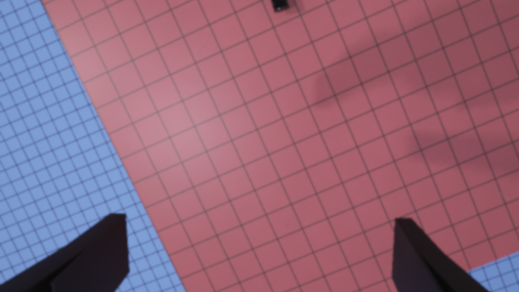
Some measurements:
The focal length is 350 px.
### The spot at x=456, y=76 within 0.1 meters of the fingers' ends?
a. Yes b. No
b. No

